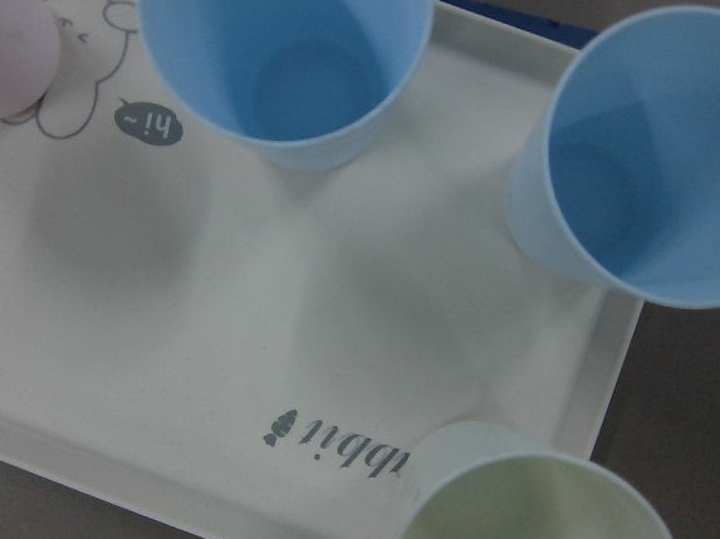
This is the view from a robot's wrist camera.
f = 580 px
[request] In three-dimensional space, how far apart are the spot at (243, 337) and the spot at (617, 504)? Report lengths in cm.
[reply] 14.1 centimetres
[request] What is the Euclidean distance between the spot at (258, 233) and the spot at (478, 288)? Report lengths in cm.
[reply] 8.9 centimetres
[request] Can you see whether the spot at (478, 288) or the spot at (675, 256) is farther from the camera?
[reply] The spot at (478, 288)
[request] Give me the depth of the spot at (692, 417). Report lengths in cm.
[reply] 22.9 centimetres
